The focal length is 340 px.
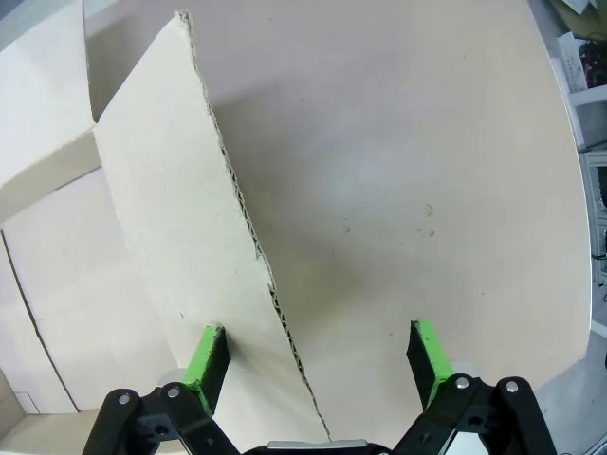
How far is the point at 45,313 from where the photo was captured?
30.2 centimetres

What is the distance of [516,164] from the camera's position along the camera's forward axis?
303 millimetres

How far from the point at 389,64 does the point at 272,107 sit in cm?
11.5

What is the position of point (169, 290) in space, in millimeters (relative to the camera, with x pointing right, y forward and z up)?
(-76, 181, -31)

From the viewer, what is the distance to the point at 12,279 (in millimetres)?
293

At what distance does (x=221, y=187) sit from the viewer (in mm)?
126

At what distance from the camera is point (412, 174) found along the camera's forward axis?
0.300 m

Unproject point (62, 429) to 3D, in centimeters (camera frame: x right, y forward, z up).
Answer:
(-28.7, 28.4, -23.0)

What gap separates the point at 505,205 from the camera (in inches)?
12.14

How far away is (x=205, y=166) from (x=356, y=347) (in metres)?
0.255

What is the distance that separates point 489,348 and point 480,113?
252 millimetres

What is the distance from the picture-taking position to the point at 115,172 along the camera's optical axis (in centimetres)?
18.6

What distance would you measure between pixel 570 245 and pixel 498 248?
0.374 feet

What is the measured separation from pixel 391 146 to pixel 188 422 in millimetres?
273

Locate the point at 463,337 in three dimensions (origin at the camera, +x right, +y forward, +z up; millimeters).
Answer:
(168, 328, -109)

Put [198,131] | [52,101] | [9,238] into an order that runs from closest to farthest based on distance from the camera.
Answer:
[198,131]
[52,101]
[9,238]

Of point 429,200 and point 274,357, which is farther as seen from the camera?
point 429,200

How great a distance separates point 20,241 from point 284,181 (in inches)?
11.99

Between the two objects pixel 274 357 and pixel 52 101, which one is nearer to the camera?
pixel 274 357

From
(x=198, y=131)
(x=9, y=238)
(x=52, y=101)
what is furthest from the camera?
(x=9, y=238)

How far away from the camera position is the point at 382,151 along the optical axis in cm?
29.6

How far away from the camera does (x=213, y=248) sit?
140 millimetres

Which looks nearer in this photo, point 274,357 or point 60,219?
point 274,357
